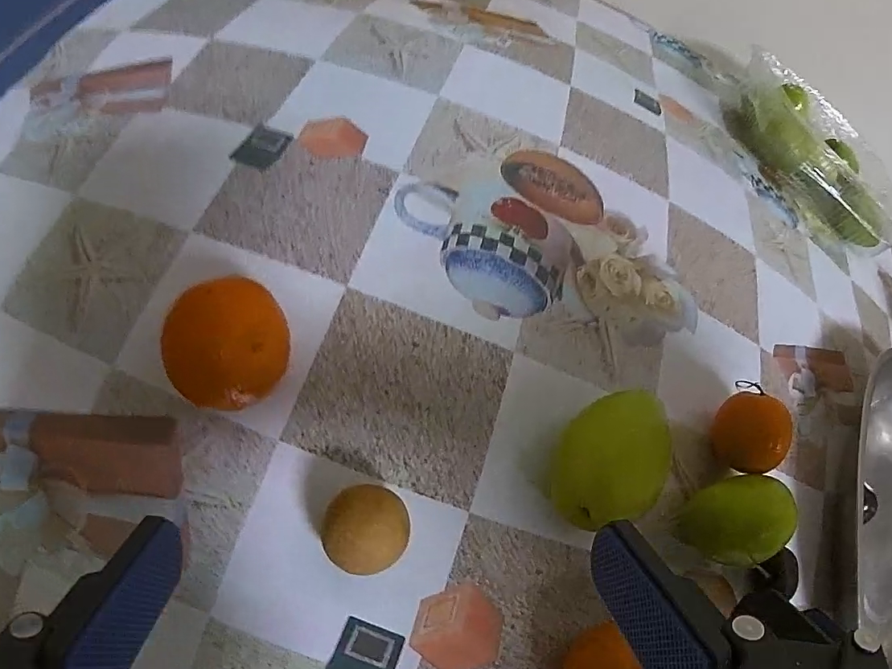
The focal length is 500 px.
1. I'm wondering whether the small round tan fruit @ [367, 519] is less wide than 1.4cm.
No
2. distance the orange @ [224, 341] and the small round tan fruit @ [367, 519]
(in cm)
Roughly 6.2cm.
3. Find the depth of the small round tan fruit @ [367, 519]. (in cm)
13.2cm from the camera.
